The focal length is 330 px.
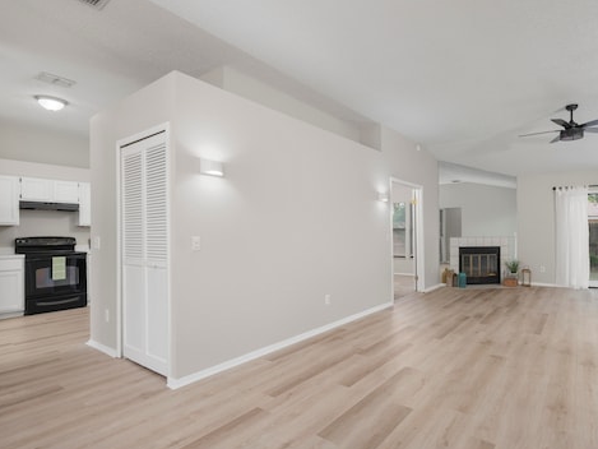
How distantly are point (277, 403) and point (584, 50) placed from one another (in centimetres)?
402

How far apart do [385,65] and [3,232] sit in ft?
20.6

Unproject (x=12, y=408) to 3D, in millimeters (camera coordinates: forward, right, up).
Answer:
(2618, -1969, -1292)

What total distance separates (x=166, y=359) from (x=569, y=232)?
8.31m

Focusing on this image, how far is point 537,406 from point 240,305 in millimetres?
2537

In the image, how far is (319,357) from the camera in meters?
3.26

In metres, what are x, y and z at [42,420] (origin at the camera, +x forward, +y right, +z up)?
(2.43, -1.65, -1.29)

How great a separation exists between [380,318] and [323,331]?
1038 millimetres

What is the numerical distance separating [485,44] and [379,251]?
318 cm

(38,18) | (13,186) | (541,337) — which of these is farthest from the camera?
(13,186)

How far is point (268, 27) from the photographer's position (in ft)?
9.45

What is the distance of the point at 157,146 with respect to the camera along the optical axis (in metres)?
3.06

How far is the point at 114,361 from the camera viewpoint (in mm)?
3456

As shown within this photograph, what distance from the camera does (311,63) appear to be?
3442 mm

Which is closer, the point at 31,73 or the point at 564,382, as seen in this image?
the point at 564,382

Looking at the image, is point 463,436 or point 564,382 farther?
point 564,382

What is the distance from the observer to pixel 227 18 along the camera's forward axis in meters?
2.81

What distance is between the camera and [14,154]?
6.02 metres

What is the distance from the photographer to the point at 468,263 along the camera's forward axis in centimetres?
755

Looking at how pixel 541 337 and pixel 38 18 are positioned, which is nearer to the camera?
pixel 38 18

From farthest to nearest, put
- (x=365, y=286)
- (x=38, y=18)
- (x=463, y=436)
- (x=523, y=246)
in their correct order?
(x=523, y=246)
(x=365, y=286)
(x=38, y=18)
(x=463, y=436)

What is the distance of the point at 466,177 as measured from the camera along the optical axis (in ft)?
29.5

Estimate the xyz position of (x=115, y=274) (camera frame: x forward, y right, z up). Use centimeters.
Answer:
(362, -179, -51)
